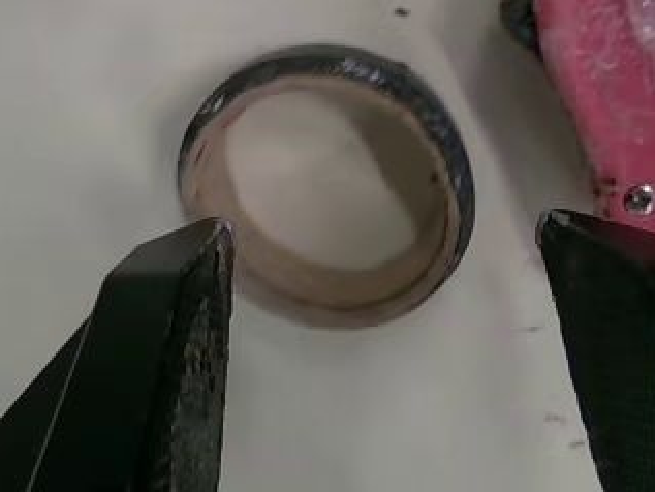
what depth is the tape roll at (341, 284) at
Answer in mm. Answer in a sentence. The camera is separated from the tape roll at (341, 284) by 122 mm.
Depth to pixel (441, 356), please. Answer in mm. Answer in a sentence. Pixel (441, 356) is at a depth of 124 mm.
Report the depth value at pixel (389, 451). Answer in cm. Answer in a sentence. Looking through the camera, pixel (389, 451) is about 13.0 cm away.
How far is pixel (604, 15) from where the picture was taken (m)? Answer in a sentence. The depth of pixel (604, 15) is 0.093 m.
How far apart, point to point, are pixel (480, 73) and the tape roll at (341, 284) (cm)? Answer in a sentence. A string stretched from pixel (480, 73) to the tape roll at (341, 284) would measure 3.7 cm.
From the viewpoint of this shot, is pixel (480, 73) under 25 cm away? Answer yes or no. yes
